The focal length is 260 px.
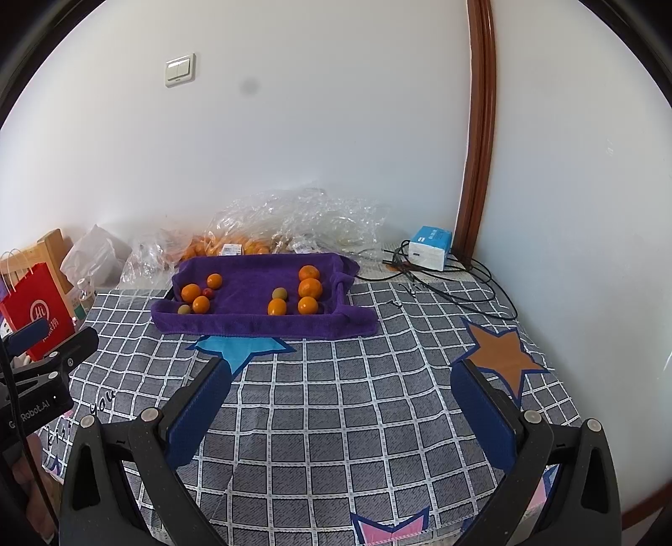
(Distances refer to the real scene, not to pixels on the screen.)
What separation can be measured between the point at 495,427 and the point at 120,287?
66.6 centimetres

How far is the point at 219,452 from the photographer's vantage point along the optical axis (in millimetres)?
222

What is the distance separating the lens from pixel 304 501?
7.47 inches

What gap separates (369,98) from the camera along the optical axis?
0.516 metres

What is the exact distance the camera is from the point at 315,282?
447mm

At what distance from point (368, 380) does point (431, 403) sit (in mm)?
89

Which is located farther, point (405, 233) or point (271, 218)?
point (405, 233)

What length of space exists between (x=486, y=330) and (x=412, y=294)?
0.161m

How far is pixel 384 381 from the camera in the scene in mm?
322

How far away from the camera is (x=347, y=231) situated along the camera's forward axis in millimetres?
609

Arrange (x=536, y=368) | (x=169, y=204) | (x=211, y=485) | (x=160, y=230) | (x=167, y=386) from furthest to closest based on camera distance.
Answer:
1. (x=169, y=204)
2. (x=160, y=230)
3. (x=536, y=368)
4. (x=167, y=386)
5. (x=211, y=485)

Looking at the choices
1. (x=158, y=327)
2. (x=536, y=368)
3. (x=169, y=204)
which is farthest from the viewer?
(x=169, y=204)

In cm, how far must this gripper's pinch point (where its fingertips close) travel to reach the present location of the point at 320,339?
26.6

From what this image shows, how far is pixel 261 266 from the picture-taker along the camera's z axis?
1.764ft

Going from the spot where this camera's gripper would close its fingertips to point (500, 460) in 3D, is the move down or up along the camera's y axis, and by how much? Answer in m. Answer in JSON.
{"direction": "down", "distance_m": 0.020}

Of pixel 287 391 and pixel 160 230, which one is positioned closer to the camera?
pixel 287 391

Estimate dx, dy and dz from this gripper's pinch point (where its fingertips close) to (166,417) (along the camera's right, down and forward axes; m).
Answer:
(-0.057, 0.006, -0.068)

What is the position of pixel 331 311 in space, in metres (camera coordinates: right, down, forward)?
(-0.016, 0.043, 0.431)

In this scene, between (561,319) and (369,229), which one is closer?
(561,319)

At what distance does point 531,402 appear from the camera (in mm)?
274

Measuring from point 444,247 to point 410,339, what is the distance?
0.282m

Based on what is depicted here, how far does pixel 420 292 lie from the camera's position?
0.503m

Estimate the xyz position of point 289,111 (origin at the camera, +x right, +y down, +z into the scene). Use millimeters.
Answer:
(-125, -421, 518)

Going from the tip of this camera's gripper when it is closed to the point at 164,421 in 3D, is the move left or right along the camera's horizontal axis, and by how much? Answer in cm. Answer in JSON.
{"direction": "left", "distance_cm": 5.7}

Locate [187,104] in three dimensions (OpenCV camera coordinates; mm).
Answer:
(-396, -467, 456)

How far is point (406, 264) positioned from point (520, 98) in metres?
0.527

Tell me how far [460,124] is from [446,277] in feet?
1.420
